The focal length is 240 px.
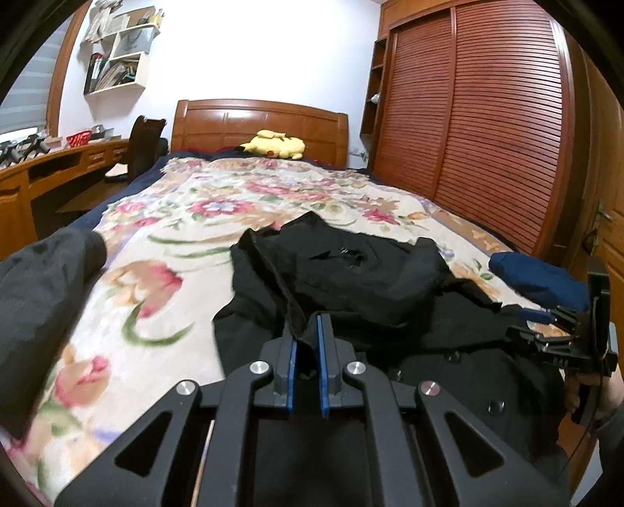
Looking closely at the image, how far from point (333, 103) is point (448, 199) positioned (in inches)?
54.64

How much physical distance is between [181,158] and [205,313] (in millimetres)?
1459

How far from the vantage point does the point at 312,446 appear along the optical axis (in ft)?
0.463

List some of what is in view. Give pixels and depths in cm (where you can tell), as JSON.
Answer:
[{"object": "yellow plush toy", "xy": [275, 145], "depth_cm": 155.5}, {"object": "flowered bedspread", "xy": [164, 250], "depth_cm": 41.1}, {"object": "large black coat", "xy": [351, 273]}, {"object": "wooden desk", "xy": [47, 172]}, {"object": "louvred wooden wardrobe", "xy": [488, 117], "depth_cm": 72.8}]

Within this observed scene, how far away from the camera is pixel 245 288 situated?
0.306 m

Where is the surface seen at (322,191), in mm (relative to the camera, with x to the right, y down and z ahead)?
(56, -318, 1095)

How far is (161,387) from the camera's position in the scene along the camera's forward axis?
6.82 inches

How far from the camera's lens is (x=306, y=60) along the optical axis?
153.6cm

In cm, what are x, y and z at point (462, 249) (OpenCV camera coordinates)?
(47.2, -3.0, 63.9)

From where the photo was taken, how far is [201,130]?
59.73 inches

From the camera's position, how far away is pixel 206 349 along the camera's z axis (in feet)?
0.783

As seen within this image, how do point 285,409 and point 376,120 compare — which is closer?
point 285,409

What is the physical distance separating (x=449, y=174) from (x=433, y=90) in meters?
0.562

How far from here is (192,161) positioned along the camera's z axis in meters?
1.332

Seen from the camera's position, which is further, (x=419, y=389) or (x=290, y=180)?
(x=290, y=180)

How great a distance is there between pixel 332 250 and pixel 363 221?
0.928 feet

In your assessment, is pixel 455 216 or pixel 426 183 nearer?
pixel 455 216

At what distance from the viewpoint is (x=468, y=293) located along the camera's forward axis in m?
0.378
